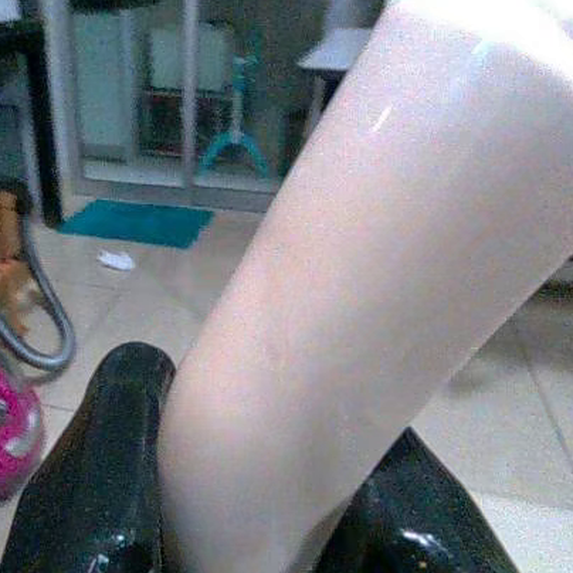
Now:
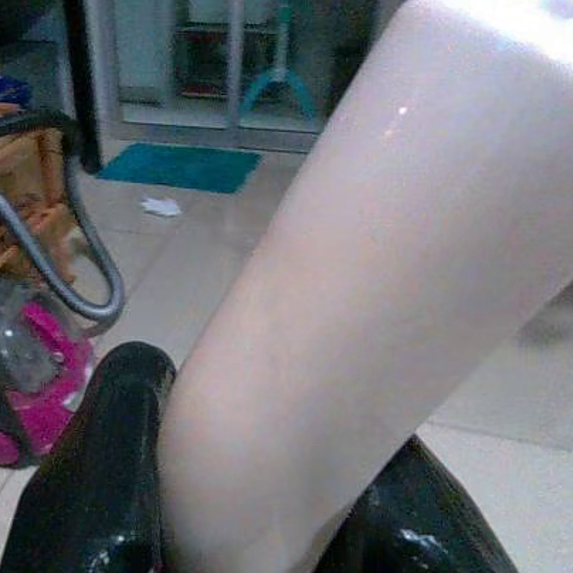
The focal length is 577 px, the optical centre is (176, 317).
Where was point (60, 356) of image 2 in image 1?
[4, 404]
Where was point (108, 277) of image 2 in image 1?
[61, 327]
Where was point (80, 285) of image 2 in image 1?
[32, 336]
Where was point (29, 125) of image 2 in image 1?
out of view
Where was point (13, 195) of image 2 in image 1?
out of view
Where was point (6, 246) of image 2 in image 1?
out of view
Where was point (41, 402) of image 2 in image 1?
out of view
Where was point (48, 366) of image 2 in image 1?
out of view
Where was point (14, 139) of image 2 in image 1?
out of view
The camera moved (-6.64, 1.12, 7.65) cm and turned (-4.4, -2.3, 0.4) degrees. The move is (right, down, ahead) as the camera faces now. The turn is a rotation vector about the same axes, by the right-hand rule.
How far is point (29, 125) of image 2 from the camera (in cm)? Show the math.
In image 1: out of view, so can't triangulate
Estimated depth ≈ 98.2 cm
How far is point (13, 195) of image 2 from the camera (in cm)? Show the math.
In image 1: out of view, so can't triangulate
Estimated depth ≈ 106.0 cm
